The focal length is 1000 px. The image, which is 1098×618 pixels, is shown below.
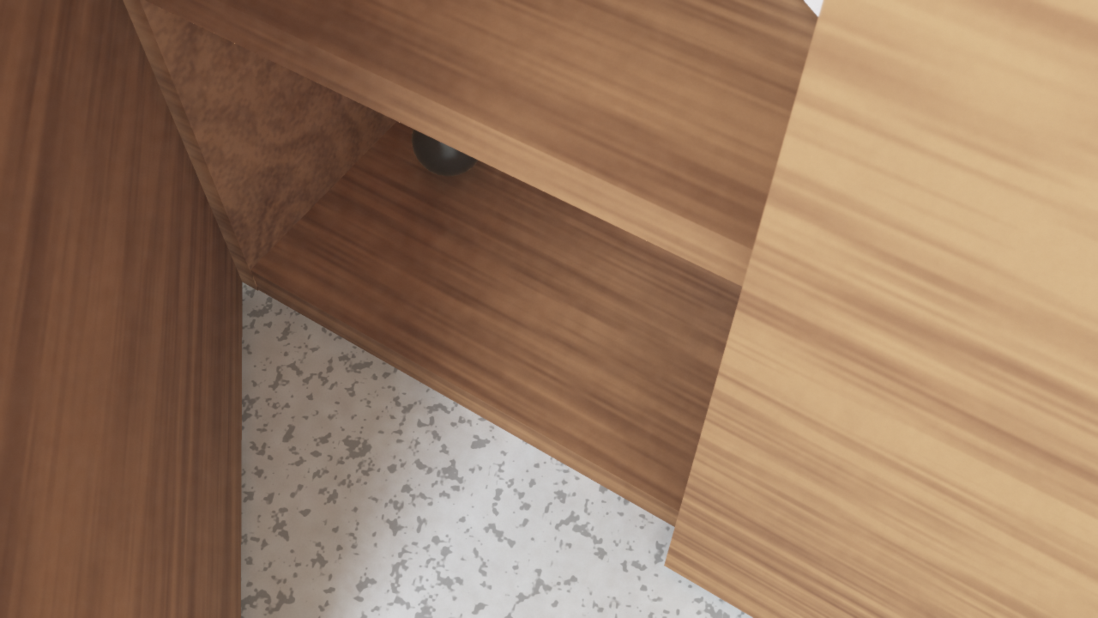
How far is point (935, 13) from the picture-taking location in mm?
135

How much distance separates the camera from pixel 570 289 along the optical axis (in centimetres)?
38.3

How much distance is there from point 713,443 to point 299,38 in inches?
5.74

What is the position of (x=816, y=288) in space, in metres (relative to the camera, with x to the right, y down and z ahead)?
(0.050, -0.004, 0.189)

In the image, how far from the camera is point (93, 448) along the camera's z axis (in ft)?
0.708

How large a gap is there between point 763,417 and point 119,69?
193 mm

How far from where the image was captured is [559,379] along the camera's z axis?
36.0 cm

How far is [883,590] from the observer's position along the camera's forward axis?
0.261m

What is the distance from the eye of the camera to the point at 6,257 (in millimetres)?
186

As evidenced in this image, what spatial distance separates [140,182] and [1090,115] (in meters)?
0.234

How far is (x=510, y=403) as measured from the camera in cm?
35.5

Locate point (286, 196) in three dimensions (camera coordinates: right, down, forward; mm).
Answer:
(-101, -43, 386)

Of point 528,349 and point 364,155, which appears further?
point 364,155

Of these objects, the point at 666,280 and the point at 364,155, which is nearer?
the point at 666,280

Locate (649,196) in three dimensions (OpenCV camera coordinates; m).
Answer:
(0.022, -0.025, 0.224)

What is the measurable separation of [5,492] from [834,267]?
151mm

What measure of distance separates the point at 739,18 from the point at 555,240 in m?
0.154

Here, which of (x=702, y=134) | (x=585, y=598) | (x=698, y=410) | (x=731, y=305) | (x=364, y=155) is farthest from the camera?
(x=364, y=155)

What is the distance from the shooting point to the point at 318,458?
35.7 centimetres

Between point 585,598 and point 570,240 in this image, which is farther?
point 570,240

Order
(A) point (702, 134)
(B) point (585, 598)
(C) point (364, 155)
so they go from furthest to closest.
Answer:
(C) point (364, 155)
(B) point (585, 598)
(A) point (702, 134)

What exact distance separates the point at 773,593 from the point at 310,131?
23.3 centimetres

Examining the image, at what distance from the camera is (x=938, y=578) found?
242 millimetres
